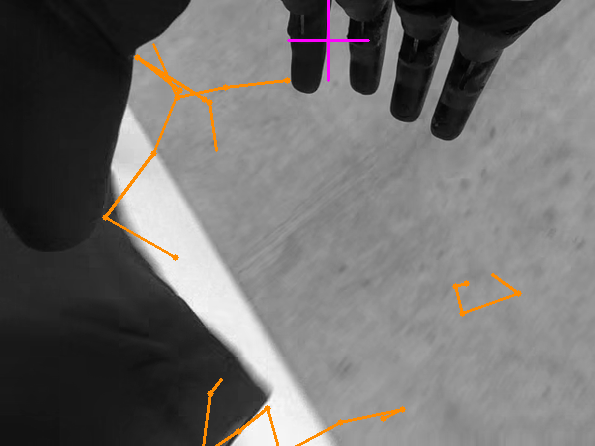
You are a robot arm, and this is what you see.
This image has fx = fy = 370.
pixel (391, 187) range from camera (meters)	0.53
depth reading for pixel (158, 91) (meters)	0.71
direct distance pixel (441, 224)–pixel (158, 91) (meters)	0.57
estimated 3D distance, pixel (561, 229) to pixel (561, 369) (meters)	0.16
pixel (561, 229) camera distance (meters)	0.45
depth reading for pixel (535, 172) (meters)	0.46
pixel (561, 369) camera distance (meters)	0.42
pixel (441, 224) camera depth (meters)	0.49
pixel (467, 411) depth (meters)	0.45
